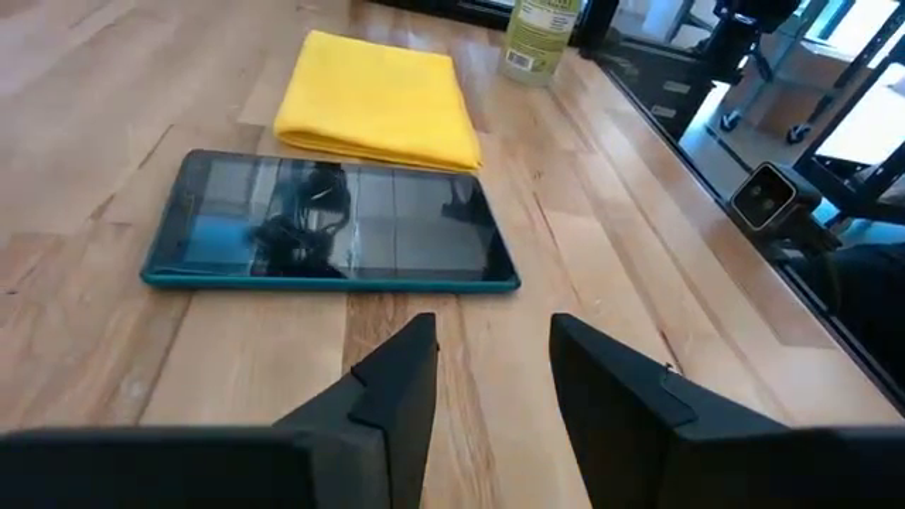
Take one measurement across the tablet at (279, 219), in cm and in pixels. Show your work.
Actual span ≈ 19.5 cm
Opposite edges: (161, 218), (495, 223)
Span in the image = √((495 - 161)² + (223 - 218)²) = 334 px
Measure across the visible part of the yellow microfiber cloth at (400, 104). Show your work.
Actual span ≈ 15.3 cm
Opposite edges: (289, 86), (467, 115)
Span in the image = √((467 - 289)² + (115 - 86)²) = 180 px
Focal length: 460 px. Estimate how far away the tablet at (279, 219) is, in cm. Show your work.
Distance from the camera = focal length × actual span / span in the image = 460 × 19.5 / 334 = 26.9 cm
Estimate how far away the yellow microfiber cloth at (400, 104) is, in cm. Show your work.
Distance from the camera = focal length × actual span / span in the image = 460 × 15.3 / 180 = 39.1 cm
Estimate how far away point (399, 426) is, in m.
0.065
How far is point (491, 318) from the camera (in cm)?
25.4
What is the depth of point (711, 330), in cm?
29.4
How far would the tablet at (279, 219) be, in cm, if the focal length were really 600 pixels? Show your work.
Distance from the camera = focal length × actual span / span in the image = 600 × 19.5 / 334 = 35.0 cm
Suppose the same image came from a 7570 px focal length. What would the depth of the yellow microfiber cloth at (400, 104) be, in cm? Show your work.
Distance from the camera = focal length × actual span / span in the image = 7570 × 15.3 / 180 = 643.5 cm
